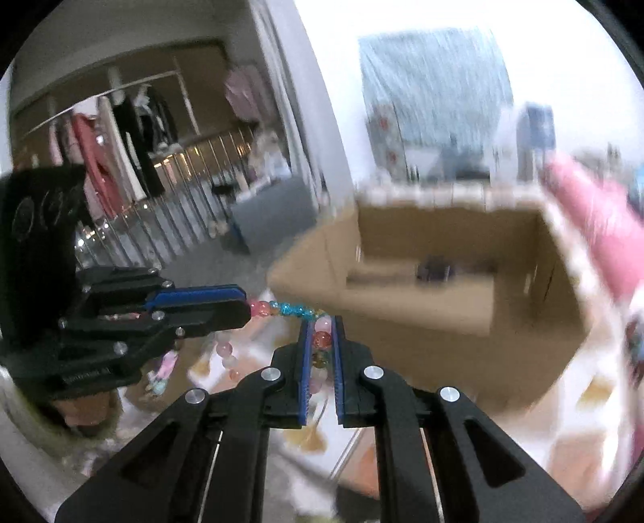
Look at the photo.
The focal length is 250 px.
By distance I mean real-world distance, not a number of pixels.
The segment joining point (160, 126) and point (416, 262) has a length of 2.07 metres.
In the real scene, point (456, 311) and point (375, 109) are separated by 2.11 metres, point to point.
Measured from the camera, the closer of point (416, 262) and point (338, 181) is point (416, 262).
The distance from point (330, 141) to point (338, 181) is 0.35 metres.
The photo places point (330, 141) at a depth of 1.80 metres.
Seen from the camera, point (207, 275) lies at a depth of 1.74 metres.
